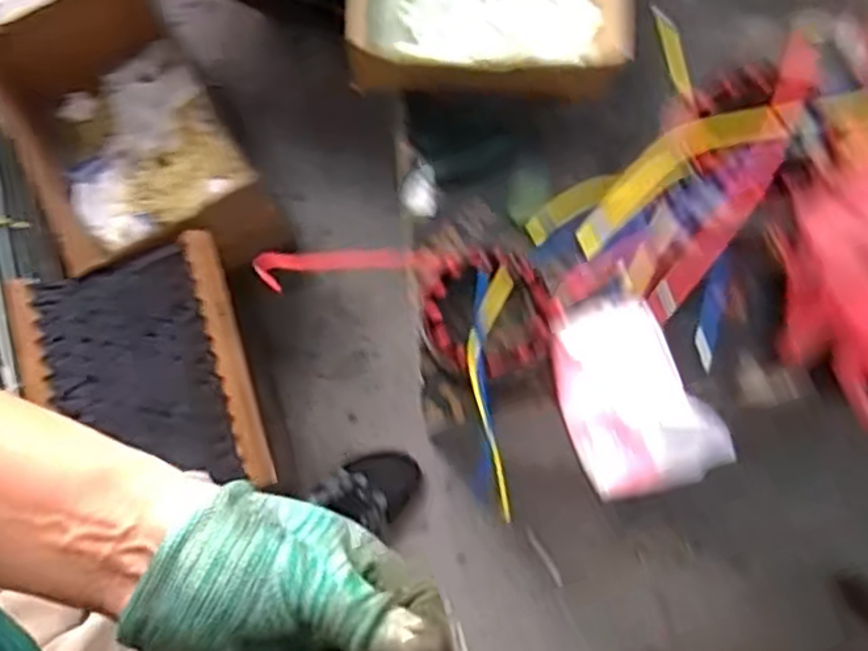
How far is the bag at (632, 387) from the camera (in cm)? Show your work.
Endpoints: (580, 308), (680, 486)
Real span ≈ 16.6 cm
Apparent span = √((680 - 580)² + (486 - 308)²) = 204 px
Focal length ≈ 860 px
Depth = focal length · real span / apparent span = 860 · 16.6 / 204 = 70.0 cm
